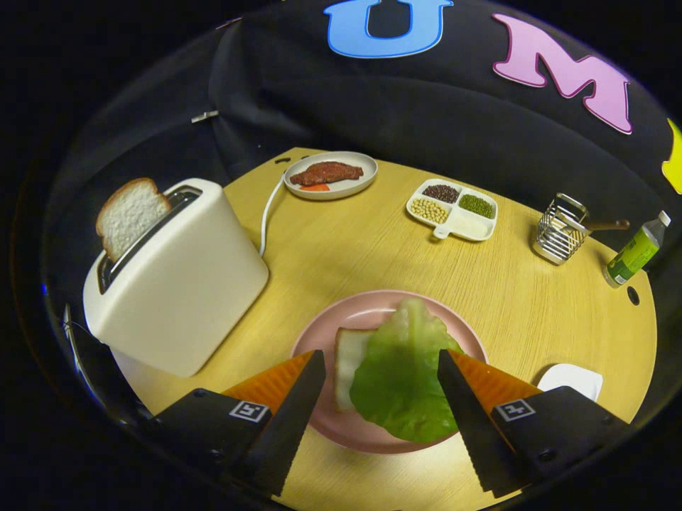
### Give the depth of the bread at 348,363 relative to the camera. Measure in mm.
roughly 205mm

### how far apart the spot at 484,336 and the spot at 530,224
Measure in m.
roughly 0.331m

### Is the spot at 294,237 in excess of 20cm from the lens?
yes

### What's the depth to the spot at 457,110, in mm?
roughly 388mm

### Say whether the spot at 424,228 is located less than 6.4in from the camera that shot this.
no

